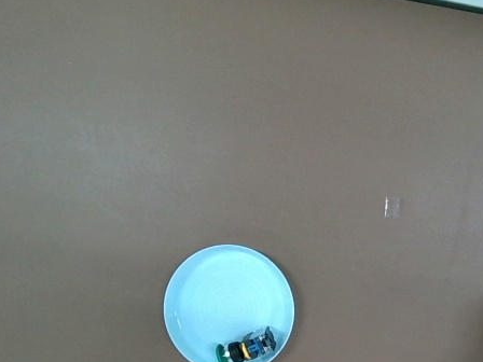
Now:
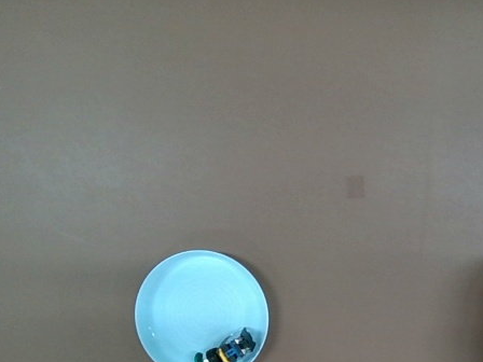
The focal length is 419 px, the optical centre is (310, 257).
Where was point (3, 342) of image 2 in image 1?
[30, 307]
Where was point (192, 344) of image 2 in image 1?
[215, 335]
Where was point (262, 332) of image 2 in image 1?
[284, 333]
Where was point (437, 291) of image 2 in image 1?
[457, 317]
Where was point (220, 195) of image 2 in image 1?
[264, 196]
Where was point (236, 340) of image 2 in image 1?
[260, 337]
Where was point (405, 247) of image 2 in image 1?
[433, 271]
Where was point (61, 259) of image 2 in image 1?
[100, 234]
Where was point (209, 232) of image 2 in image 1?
[248, 230]
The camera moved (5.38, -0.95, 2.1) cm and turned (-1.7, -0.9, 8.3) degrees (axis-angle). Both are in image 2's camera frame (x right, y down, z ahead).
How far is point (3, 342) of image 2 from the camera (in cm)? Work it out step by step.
In image 1: (30, 307)
Lens distortion: small
With the camera's turn undone = (30, 307) rotated by (1.7, 0.9, -8.3) degrees = (50, 333)
Parallax in x = 50 − 3 = 47 px
Pixels from centre = 50 − 310 = -260 px
Depth = (focal length × move right − pixels from centre × move ahead) ÷ parallax = (419 × 5.38 − (-260) × 2.1) ÷ 47 = (2254.22 − (-546)) ÷ 47 = 2800.22 ÷ 47 = 59.6 cm
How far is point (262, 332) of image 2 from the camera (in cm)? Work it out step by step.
In image 1: (284, 333)
Lens distortion: small
With the camera's turn undone = (284, 333) rotated by (1.7, 0.9, -8.3) degrees = (301, 323)
Parallax in x = 301 − 262 = 39 px
Pixels from centre = 301 − 310 = -9 px
Depth = (focal length × move right − pixels from centre × move ahead) ÷ parallax = (419 × 5.38 − (-9) × 2.1) ÷ 39 = (2254.22 − (-18.9)) ÷ 39 = 2273.12 ÷ 39 = 58.3 cm
